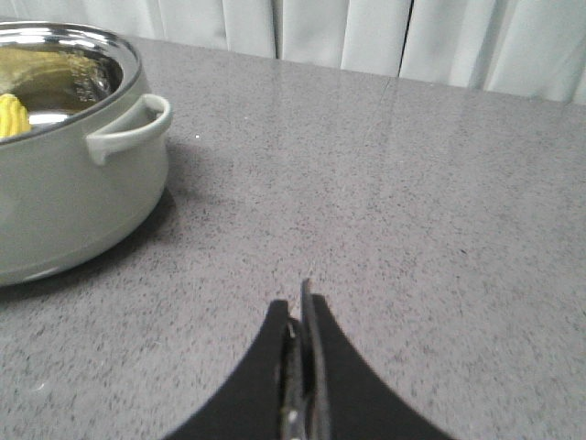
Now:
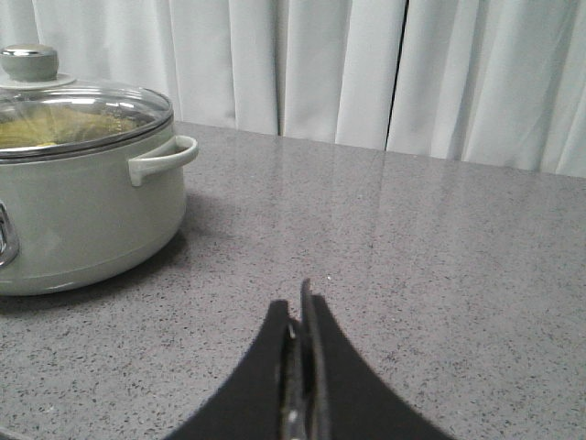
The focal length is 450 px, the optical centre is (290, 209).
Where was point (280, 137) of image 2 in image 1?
[278, 60]
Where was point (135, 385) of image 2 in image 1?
[116, 397]
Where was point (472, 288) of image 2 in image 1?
[490, 264]
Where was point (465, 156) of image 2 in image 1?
[489, 83]
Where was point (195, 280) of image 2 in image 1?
[182, 261]
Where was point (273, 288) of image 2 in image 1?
[268, 269]
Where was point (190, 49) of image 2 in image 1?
out of view
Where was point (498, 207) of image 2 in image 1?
[524, 154]
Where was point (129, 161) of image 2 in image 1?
[89, 138]
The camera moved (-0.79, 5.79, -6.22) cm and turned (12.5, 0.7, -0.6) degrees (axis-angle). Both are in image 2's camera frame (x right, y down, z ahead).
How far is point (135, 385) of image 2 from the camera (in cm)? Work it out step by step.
In image 1: (116, 397)
Lens distortion: small
Without the rotation = (116, 397) rotated by (-12.5, -0.7, 0.6) degrees = (84, 525)
Parallax in y = 525 - 385 = 140 px
Pixels from centre = 525 - 209 = 316 px
Depth = (focal length * move down - pixels from centre * move ahead) / parallax = (450 * 5.79 - 316 * (-6.22)) / 140 = (2605.5 - (-1965.52)) / 140 = 4571.02 / 140 = 32.7 cm
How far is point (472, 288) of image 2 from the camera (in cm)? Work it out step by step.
In image 1: (490, 264)
Lens distortion: small
Without the rotation = (490, 264) rotated by (-12.5, -0.7, 0.6) degrees = (493, 370)
Parallax in y = 370 - 288 = 82 px
Pixels from centre = 370 - 209 = 161 px
Depth = (focal length * move down - pixels from centre * move ahead) / parallax = (450 * 5.79 - 161 * (-6.22)) / 82 = (2605.5 - (-1001.42)) / 82 = 3606.92 / 82 = 44.0 cm
